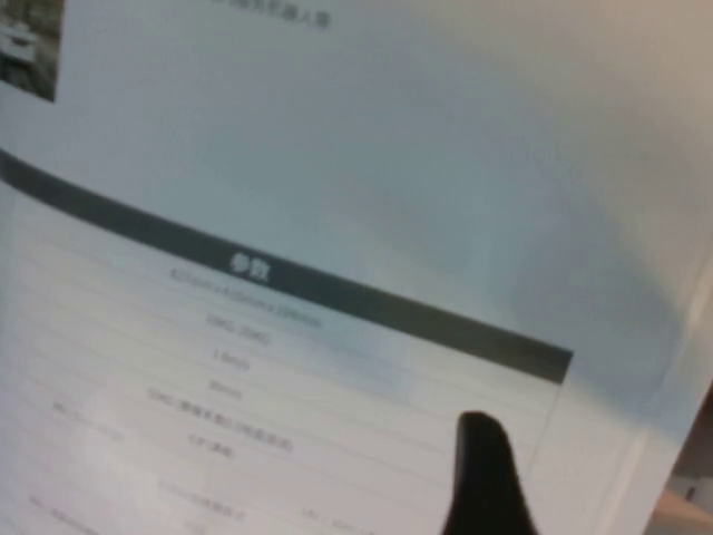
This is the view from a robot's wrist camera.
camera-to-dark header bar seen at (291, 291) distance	0.153 meters
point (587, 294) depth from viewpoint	0.139 meters
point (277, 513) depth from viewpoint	0.165 meters
